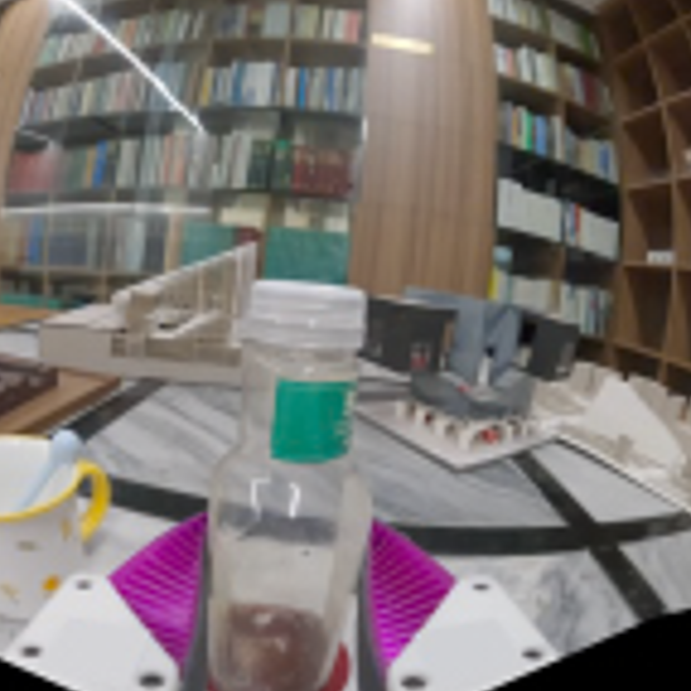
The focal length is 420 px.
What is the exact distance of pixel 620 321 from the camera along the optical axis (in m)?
2.242

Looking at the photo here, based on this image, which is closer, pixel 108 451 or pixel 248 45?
pixel 108 451

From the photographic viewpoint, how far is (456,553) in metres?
0.330

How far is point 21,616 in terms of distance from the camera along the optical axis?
148mm

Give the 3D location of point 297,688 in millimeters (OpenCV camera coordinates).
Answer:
(-15, 158, 145)

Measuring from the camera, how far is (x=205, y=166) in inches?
80.65

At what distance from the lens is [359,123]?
6.729ft

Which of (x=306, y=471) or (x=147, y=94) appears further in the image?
(x=147, y=94)

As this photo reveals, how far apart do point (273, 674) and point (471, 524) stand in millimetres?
293

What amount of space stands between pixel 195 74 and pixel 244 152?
59.4cm

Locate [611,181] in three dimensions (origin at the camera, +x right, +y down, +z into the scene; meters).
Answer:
(1.761, -1.043, 2.146)

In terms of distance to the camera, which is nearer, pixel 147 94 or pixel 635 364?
pixel 147 94

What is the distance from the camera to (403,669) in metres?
0.068

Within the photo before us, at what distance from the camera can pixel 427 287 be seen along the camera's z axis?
2159 millimetres

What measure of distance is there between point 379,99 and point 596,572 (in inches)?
90.39

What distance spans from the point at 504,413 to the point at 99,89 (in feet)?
8.882

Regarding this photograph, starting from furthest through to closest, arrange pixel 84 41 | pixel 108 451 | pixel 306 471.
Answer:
1. pixel 84 41
2. pixel 108 451
3. pixel 306 471

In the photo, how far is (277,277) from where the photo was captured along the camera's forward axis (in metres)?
2.171

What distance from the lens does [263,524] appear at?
118mm

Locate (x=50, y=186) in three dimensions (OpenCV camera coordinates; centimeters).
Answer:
(-176.7, -101.8, 199.8)

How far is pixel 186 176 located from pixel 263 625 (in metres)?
2.330

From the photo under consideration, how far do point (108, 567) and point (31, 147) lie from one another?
9.452 ft

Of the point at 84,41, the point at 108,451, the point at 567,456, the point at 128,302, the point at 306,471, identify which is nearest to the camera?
the point at 306,471
